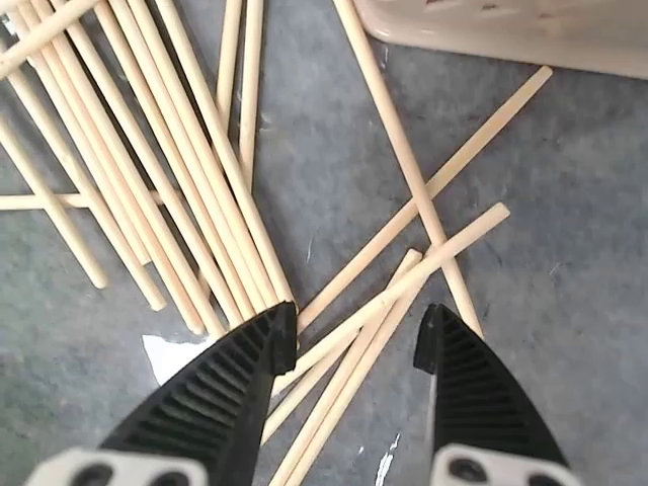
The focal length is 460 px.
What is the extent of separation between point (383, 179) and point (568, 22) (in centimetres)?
7.9

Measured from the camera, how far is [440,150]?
17.2 centimetres

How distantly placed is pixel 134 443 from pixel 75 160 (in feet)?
0.47

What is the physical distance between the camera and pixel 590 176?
16.8 centimetres

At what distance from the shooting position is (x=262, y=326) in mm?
119

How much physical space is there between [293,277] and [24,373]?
129mm

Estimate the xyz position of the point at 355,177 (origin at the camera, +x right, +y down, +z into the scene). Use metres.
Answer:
(0.009, -0.025, 0.176)

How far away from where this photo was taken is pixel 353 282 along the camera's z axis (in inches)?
7.16

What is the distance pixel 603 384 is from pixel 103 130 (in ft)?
0.72

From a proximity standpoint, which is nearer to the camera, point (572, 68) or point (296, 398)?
point (572, 68)

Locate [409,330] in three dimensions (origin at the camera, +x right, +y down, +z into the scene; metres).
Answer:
(0.030, 0.035, 0.183)

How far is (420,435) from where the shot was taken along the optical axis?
7.43 inches

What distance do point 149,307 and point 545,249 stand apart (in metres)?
0.16

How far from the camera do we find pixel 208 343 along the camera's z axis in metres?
0.19

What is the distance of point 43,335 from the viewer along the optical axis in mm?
198

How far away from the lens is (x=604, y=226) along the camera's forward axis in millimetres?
170

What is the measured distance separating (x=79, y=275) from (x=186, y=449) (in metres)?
0.14

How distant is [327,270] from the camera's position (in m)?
0.18

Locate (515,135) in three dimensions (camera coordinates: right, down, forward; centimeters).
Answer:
(6.7, -4.0, 16.8)

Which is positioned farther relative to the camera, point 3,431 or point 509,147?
point 3,431

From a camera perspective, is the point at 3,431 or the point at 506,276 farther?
the point at 3,431
